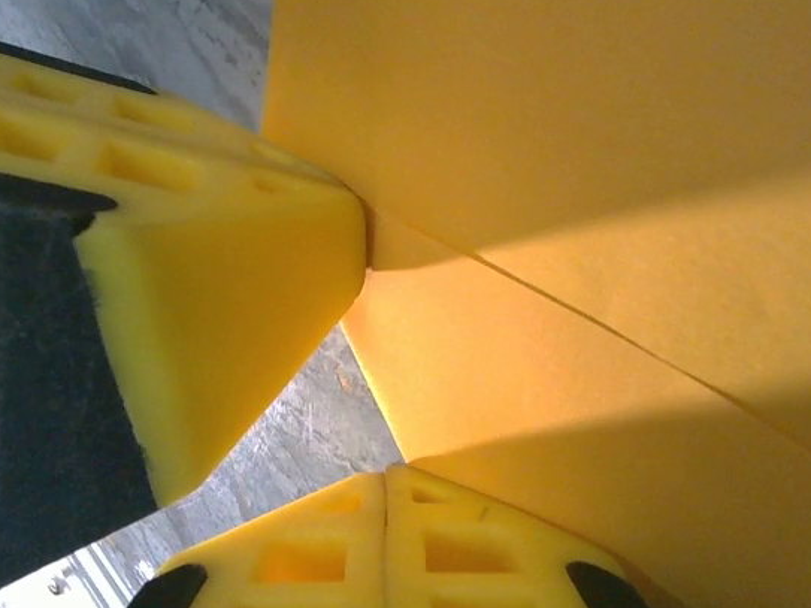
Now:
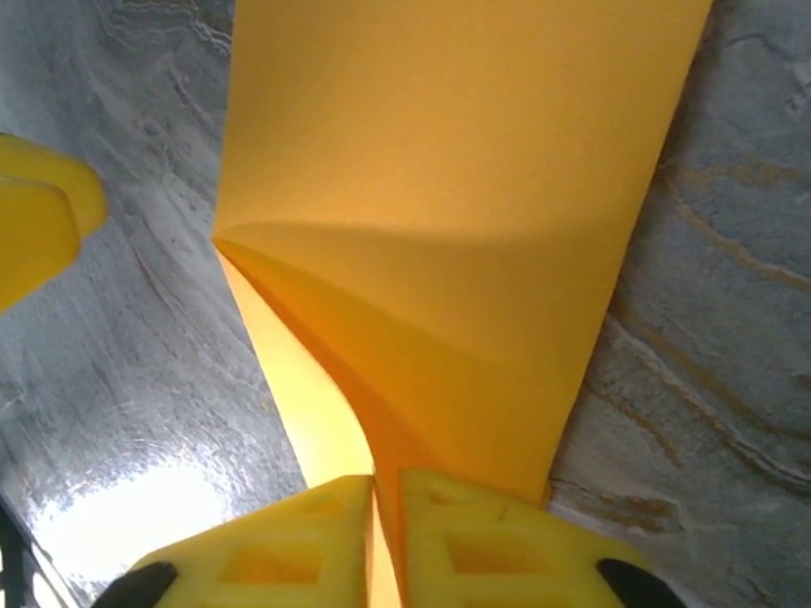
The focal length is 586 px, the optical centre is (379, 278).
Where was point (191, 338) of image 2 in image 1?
hidden
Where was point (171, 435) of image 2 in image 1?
hidden
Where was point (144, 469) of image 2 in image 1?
hidden
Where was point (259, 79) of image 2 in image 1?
out of view
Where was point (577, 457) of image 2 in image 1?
moved
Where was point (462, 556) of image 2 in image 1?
on the gripper
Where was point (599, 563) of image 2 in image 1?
on the gripper
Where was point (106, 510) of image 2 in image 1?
hidden
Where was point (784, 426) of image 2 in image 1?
out of view
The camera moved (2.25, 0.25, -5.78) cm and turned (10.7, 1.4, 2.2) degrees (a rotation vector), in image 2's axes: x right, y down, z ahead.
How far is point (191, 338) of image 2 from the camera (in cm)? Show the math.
Same point in image 1: hidden, so can't triangulate
Depth ≈ 16.5 cm
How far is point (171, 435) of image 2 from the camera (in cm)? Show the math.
Same point in image 1: hidden, so can't triangulate
Depth ≈ 18.3 cm
